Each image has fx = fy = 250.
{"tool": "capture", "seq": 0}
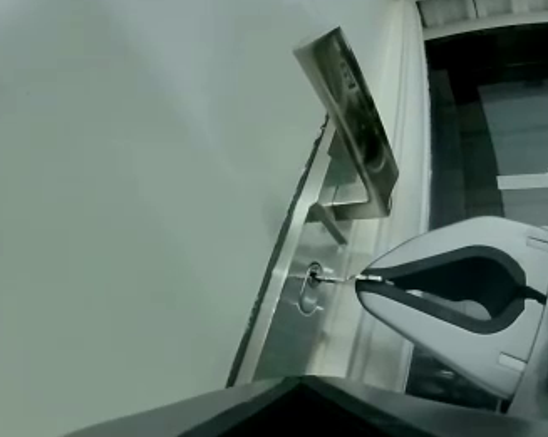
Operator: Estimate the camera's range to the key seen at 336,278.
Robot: The key seen at 336,278 appears at a camera distance of 19.6 centimeters.
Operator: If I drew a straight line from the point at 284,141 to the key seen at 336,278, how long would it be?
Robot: The vector from the point at 284,141 to the key seen at 336,278 has a length of 11.4 centimeters.
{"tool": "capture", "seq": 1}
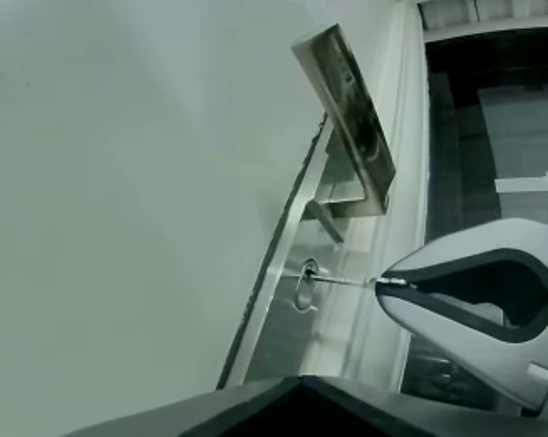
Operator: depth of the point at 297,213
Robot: Relative to the camera, the point at 297,213 sits at a depth of 17.8 centimeters.
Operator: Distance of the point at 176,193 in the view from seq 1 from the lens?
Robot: The camera is separated from the point at 176,193 in the view from seq 1 by 11.9 centimeters.
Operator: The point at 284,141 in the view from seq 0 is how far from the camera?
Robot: The camera depth at the point at 284,141 in the view from seq 0 is 18.2 centimeters.
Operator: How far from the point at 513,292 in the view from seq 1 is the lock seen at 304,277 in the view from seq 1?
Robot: The lock seen at 304,277 in the view from seq 1 and the point at 513,292 in the view from seq 1 sit about 13.3 centimeters from each other.
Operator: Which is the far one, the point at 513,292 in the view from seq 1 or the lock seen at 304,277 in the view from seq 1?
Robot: Between the lock seen at 304,277 in the view from seq 1 and the point at 513,292 in the view from seq 1, the one that lies farther from the camera is the lock seen at 304,277 in the view from seq 1.
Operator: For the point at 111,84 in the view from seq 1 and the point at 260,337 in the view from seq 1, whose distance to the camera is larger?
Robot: Between the point at 111,84 in the view from seq 1 and the point at 260,337 in the view from seq 1, the greater distance from the camera belongs to the point at 260,337 in the view from seq 1.
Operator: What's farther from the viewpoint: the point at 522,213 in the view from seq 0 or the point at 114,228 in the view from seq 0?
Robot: Of the two, the point at 522,213 in the view from seq 0 and the point at 114,228 in the view from seq 0, the farther is the point at 522,213 in the view from seq 0.
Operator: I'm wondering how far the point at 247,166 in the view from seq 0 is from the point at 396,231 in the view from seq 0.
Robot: The vector from the point at 396,231 in the view from seq 0 to the point at 247,166 in the view from seq 0 has a length of 18.6 centimeters.
